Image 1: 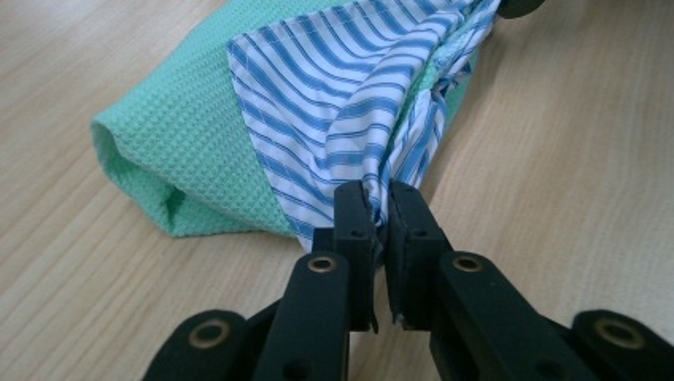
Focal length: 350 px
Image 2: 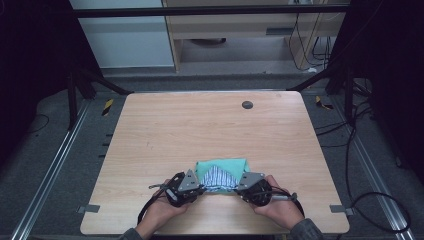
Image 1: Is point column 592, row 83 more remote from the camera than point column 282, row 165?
Yes
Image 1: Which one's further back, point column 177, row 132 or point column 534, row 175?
point column 534, row 175
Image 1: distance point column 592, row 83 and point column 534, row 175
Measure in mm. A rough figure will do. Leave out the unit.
56
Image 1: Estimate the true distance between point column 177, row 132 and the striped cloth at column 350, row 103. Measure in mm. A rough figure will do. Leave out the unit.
58
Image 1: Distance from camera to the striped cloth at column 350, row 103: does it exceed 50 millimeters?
Yes
